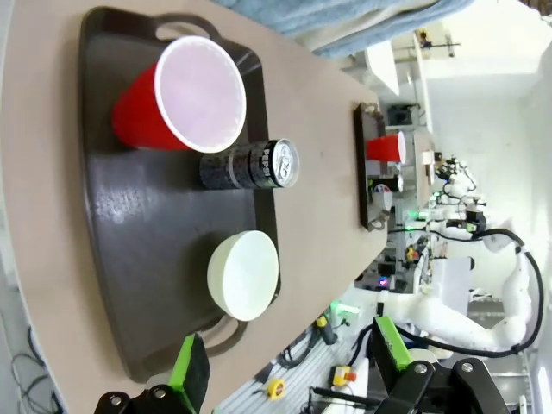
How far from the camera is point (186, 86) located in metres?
0.271

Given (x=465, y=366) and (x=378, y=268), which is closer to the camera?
(x=465, y=366)

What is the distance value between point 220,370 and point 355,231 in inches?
20.66

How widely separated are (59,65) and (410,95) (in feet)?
14.821

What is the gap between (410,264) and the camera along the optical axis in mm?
2098

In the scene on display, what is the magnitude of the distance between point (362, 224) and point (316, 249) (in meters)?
0.280

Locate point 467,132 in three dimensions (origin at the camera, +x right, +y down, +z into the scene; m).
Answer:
(2.657, -1.088, 3.506)

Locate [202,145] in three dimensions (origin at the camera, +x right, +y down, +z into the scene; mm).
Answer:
(-57, -58, 258)

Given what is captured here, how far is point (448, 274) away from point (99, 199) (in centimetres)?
246.8

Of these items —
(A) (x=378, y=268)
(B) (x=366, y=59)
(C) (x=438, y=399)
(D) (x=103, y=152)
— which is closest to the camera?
(C) (x=438, y=399)

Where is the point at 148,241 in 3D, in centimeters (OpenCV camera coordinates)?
(-13.4, 3.0, 33.1)

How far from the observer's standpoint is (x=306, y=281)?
1.988 feet

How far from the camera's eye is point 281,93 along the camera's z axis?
53.8cm

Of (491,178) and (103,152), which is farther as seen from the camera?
(491,178)

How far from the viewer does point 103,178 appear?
282mm

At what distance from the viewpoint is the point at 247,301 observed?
1.265 feet

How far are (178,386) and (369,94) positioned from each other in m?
1.040

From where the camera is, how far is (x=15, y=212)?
0.668ft

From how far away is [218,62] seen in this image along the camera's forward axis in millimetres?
250

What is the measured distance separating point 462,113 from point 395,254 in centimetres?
267.8

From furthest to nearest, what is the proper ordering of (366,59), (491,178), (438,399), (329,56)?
(491,178)
(366,59)
(329,56)
(438,399)

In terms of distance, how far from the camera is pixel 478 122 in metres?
3.391

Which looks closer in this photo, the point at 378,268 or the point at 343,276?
the point at 343,276
